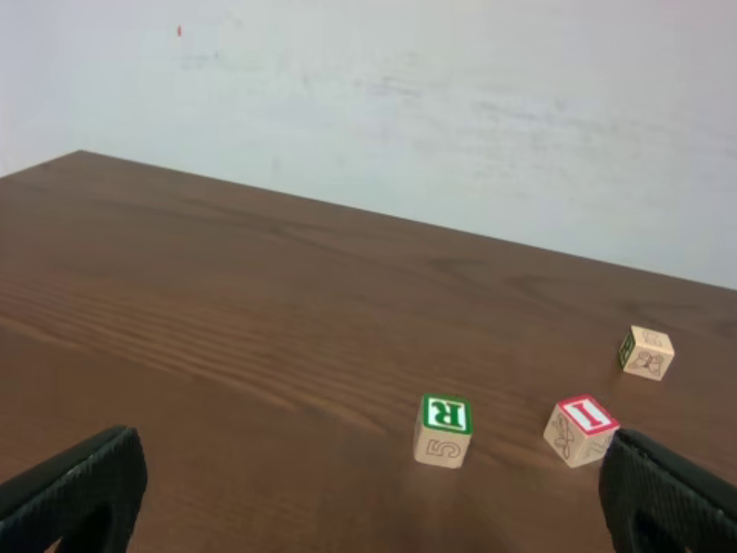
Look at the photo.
(1) The surface at [92, 516] is how far from the camera?
Solution: 81 millimetres
(2) Guess how far the surface at [338, 412] is from the lens.
Solution: 337 millimetres
(3) Which sits further from the lens, the surface at [621, 228] or the surface at [252, 381]?
Solution: The surface at [621, 228]
(4) Guess how far the surface at [366, 245] is from the lens.
Solution: 556 millimetres
(5) So how far away from us is the surface at [550, 77] in this picture?
Solution: 559 millimetres
